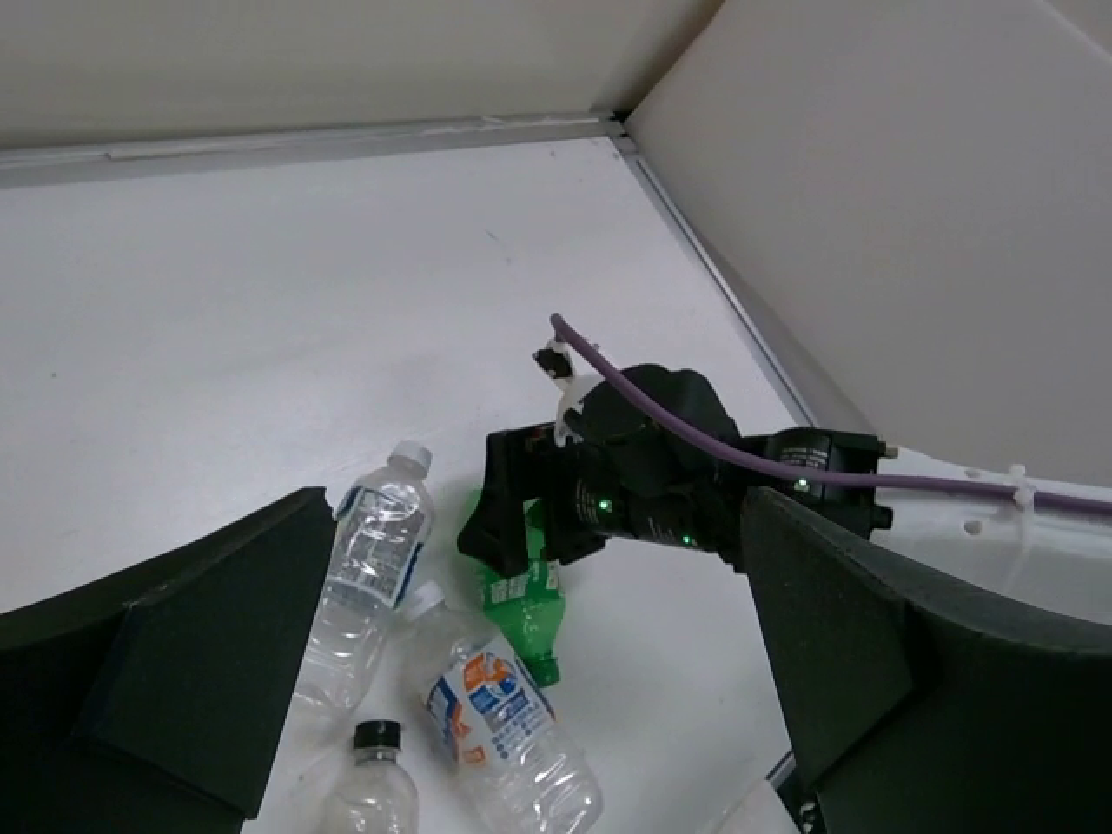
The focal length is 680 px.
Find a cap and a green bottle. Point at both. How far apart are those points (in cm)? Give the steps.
Cap: pixel (372, 734), depth ≈ 43.8 cm
Green bottle: pixel (527, 603), depth ≈ 50.3 cm
Gap across the image ≈ 11.9 cm
Depth gap = 50.3 - 43.8 = 6.5 cm
Straight-line distance = √(gap across the image² + depth gap²) = √(11.9² + 6.5²) = 13.6 cm
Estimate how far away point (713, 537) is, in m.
0.382
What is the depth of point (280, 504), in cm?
13.2
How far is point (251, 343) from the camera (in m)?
0.540
